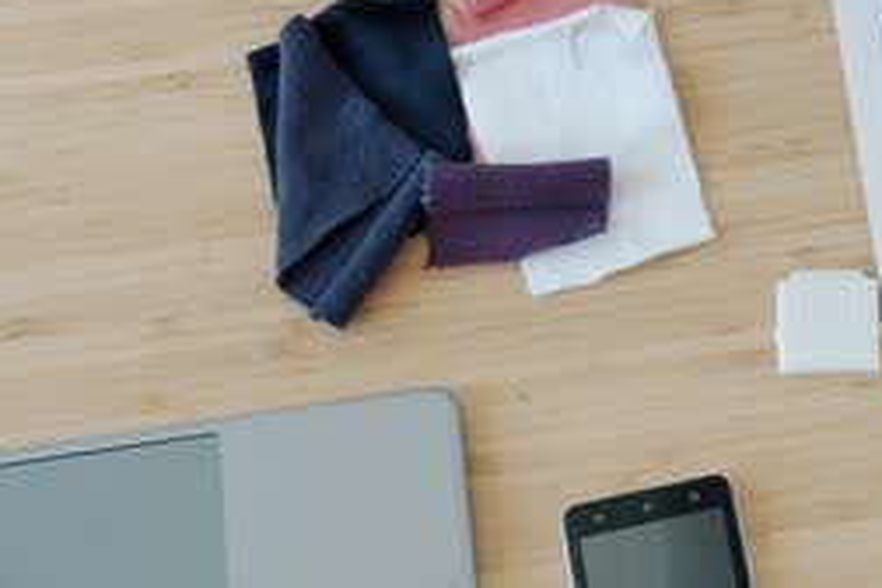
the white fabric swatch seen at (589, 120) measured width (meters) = 0.10
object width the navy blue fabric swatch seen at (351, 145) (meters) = 0.10
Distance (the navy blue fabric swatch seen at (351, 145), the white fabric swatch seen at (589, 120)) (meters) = 0.12
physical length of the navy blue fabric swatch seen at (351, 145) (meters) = 0.16
